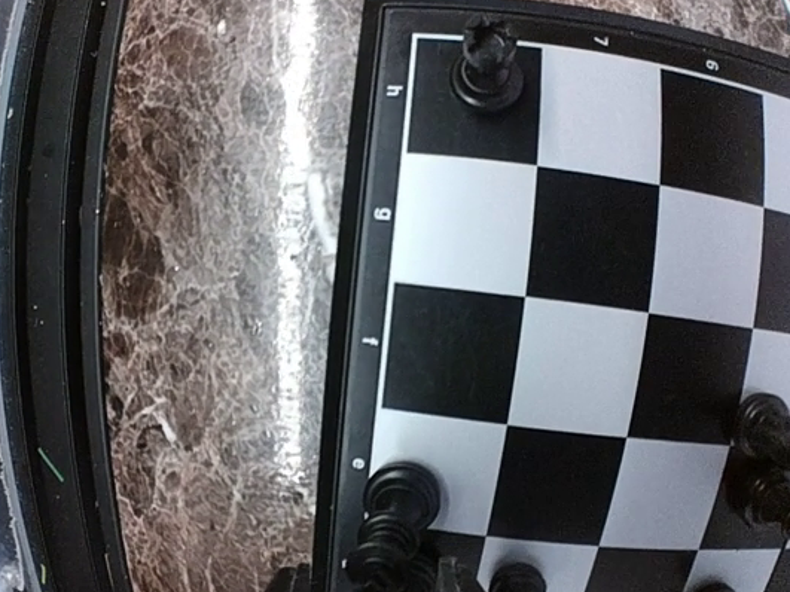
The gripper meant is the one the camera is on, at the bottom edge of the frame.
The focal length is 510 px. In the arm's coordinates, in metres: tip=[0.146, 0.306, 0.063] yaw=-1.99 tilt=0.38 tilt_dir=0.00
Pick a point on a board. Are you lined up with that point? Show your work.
Board: at (579, 269)
Going straight down, the gripper lands at: (373, 588)
Offset right in the picture: about 0.044 m
Offset up in the picture: about 0.063 m
Picture right, in the arm's axes = (cos(yaw), sin(yaw)) = (cos(-1.99), sin(-1.99)) = (-0.407, -0.913)
Picture up, in the arm's axes = (-sin(yaw), cos(yaw)) = (0.913, -0.407)
Move = offset right * picture right + offset up * picture up = 0.044 * (-0.407, -0.913) + 0.063 * (0.913, -0.407) = (0.040, -0.066) m
New position = tip + move = (0.146, 0.306) + (0.040, -0.066) = (0.186, 0.240) m
Length of the move = sqrt(0.040^2 + (-0.066)^2) = 0.077 m
Lined up (within 0.02 m)? 0.077 >= 0.02, so no
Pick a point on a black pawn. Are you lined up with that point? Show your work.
Black pawn: at (519, 588)
Going straight down, the gripper lands at: (373, 588)
Offset right in the picture: about 0.034 m
Offset up in the picture: about -0.017 m
Picture right, in the arm's axes = (cos(yaw), sin(yaw)) = (cos(-1.99), sin(-1.99)) = (-0.407, -0.913)
Picture up, in the arm's axes = (-sin(yaw), cos(yaw)) = (0.913, -0.407)
Move = offset right * picture right + offset up * picture up = 0.034 * (-0.407, -0.913) + (-0.017) * (0.913, -0.407) = (-0.029, -0.024) m
New position = tip + move = (0.146, 0.306) + (-0.029, -0.024) = (0.117, 0.282) m
Length of the move = sqrt((-0.029)^2 + (-0.024)^2) = 0.038 m
Lined up (within 0.02 m)? 0.038 >= 0.02, so no
